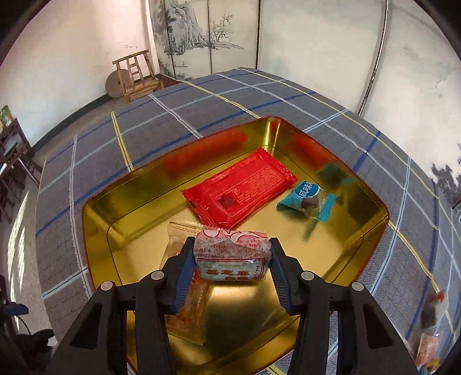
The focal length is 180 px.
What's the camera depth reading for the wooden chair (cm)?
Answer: The depth is 142.0 centimetres.
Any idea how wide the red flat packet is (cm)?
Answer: 5.5 centimetres
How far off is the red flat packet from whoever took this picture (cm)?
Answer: I'd say 17.6 centimetres.
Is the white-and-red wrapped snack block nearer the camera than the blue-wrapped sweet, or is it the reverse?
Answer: The white-and-red wrapped snack block is closer to the camera.
